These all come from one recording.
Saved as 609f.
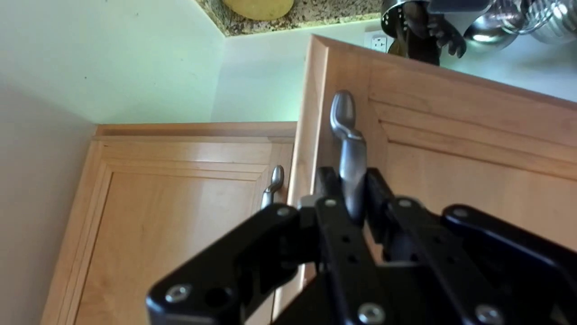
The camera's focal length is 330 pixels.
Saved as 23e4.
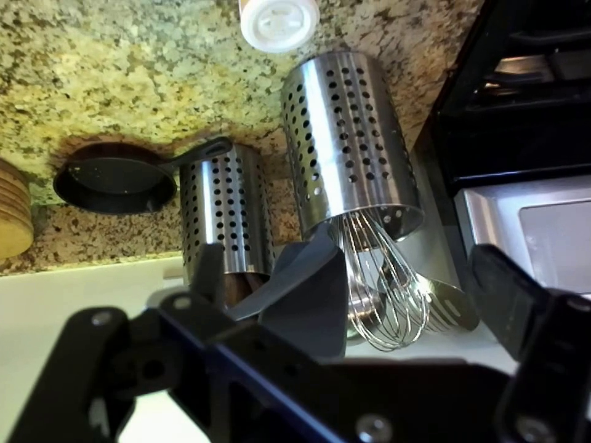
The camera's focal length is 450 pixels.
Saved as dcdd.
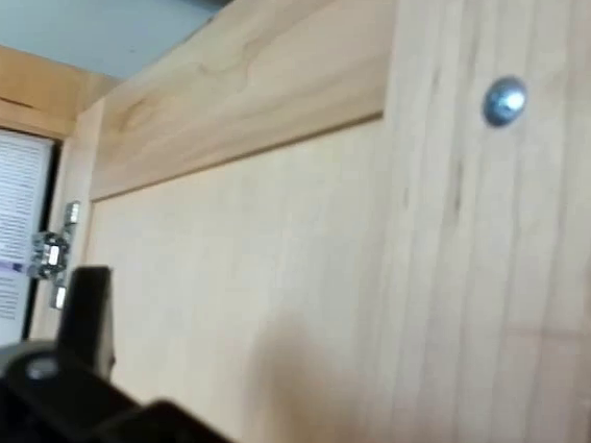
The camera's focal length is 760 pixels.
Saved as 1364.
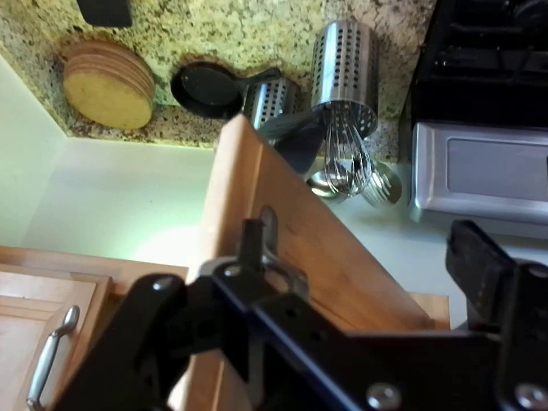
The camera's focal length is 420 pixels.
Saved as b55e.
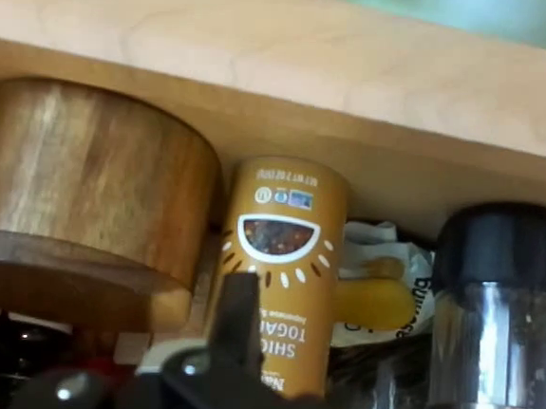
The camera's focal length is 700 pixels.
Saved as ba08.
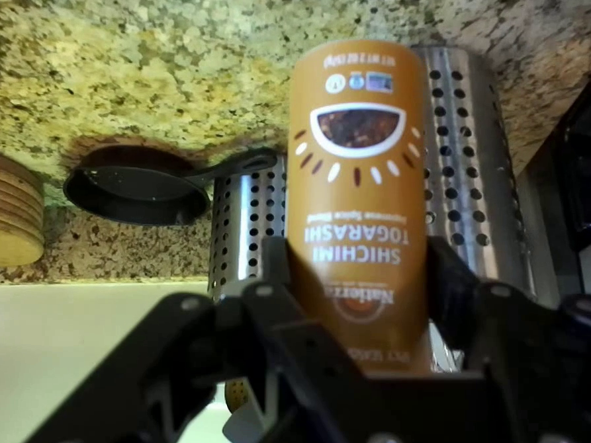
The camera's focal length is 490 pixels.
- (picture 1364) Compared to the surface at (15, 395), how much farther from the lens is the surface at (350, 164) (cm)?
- 31.1 centimeters
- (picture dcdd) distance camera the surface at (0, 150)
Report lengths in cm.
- 44.7 centimeters
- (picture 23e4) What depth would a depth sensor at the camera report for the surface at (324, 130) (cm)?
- 43.6 centimeters
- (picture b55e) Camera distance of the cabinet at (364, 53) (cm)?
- 22.8 centimeters
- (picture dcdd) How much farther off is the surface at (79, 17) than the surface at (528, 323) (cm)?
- 63.0 centimeters
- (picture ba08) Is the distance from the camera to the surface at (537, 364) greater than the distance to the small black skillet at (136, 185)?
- nope
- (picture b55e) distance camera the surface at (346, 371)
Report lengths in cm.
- 39.2 centimeters
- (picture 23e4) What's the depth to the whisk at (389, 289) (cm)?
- 50.6 centimeters
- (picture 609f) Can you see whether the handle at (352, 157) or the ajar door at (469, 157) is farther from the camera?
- the ajar door
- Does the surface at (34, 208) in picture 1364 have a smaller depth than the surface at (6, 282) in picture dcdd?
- nope
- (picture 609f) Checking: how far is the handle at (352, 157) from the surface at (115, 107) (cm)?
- 56.7 centimeters
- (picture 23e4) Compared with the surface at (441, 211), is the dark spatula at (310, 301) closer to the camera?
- yep
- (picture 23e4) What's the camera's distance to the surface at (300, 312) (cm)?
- 39.3 centimeters
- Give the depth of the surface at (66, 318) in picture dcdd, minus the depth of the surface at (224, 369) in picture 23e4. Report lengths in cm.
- 3.7 centimeters
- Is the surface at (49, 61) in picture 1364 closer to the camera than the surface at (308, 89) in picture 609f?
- nope
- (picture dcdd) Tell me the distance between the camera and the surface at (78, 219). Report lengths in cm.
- 38.5 centimeters
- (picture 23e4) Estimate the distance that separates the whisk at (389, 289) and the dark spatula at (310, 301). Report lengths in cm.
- 14.2 centimeters
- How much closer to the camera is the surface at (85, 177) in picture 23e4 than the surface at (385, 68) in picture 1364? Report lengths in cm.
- 20.3 centimeters
